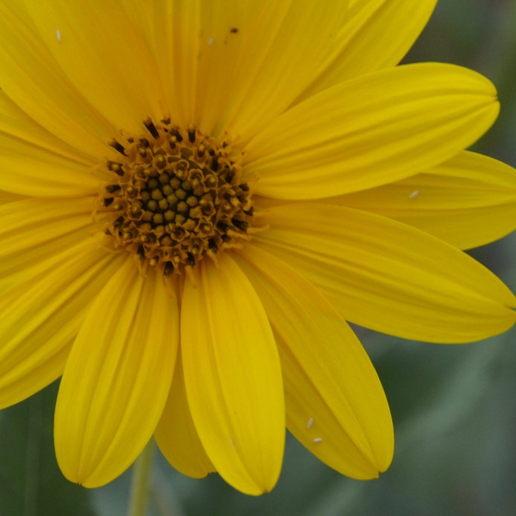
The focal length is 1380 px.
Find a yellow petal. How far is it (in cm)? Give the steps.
Pixel: (388, 274)
Endpoints: (268, 221), (511, 323)
Size in pixels = sqrt((511 - 268)**2 + (323 - 221)**2) = 264 px
True size ~ 3.1 cm
Distance from the camera = focal length * true size / size in pixels = 1380 * 3.1 / 264 = 16.2 cm
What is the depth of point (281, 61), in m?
0.163
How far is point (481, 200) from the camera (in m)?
0.160
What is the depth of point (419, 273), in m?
0.159
